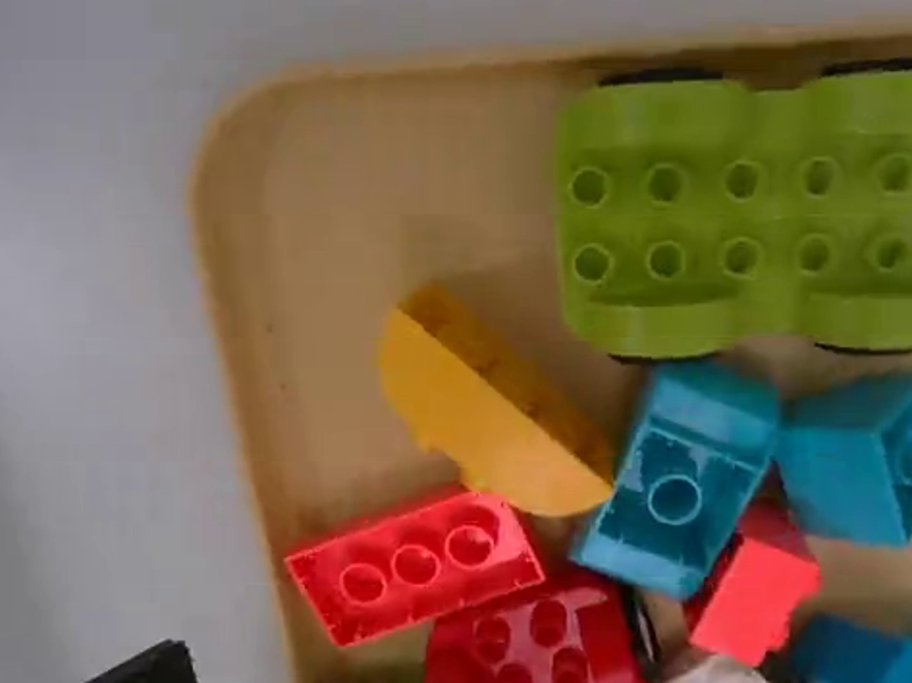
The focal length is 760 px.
**Question:** So how far away from us is the green studded block at (826, 211) in this picture?
a) 11.3 centimetres
b) 7.9 centimetres
c) 16.2 centimetres
**Answer:** c

**Question:** Measure the straight-line distance from the smaller yellow curved block at (475, 400) to the green studded block at (826, 211).
a) 8.7 centimetres
b) 5.9 centimetres
**Answer:** a

**Question:** What is the maximum extent of the smaller yellow curved block at (475, 400)?
a) 6.2 centimetres
b) 20.4 centimetres
c) 36.9 centimetres
d) 11.3 centimetres
**Answer:** a

